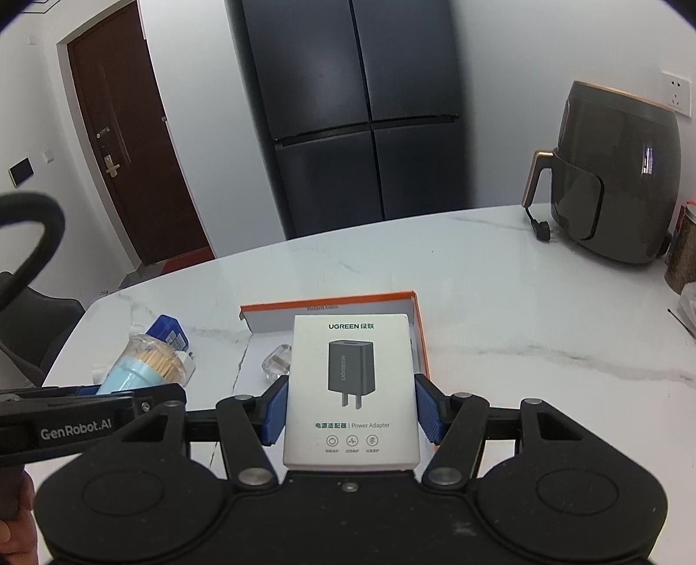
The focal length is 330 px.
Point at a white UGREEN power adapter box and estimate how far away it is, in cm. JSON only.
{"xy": [351, 417], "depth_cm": 11.8}
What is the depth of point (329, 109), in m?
1.11
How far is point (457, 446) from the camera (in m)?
0.07
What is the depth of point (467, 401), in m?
0.09
